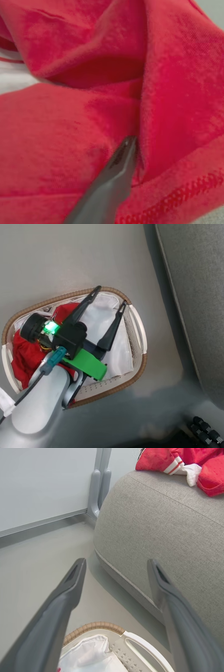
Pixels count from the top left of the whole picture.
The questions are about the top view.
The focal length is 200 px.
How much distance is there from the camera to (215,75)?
7.7 cm

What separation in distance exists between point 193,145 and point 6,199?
0.074 m

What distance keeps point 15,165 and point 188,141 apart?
70 millimetres

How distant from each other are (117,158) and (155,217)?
2.9 cm

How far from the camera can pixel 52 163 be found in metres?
0.090

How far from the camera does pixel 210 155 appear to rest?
0.234 feet

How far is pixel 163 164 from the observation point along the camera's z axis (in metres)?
0.086

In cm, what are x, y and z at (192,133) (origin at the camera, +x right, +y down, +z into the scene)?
(3.4, 0.9, 8.2)

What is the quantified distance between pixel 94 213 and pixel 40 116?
2.01 inches

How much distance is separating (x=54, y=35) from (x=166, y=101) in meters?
0.074

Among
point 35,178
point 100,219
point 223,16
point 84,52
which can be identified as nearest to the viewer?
point 100,219

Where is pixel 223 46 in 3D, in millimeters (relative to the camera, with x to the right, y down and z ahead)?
(44, -27, 76)

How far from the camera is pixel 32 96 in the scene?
107 mm

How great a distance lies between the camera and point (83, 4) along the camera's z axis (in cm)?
12.6

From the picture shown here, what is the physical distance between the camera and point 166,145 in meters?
0.087

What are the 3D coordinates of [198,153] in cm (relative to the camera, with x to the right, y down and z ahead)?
(3.4, 1.7, 7.5)

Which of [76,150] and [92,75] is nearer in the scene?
[76,150]

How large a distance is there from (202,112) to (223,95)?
0.011m

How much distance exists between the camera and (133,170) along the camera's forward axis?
0.293 ft

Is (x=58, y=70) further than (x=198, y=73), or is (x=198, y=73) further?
(x=58, y=70)

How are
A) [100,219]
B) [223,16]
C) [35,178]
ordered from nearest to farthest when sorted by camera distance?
[100,219], [35,178], [223,16]

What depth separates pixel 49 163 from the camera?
3.54 inches

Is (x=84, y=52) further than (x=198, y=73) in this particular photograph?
Yes
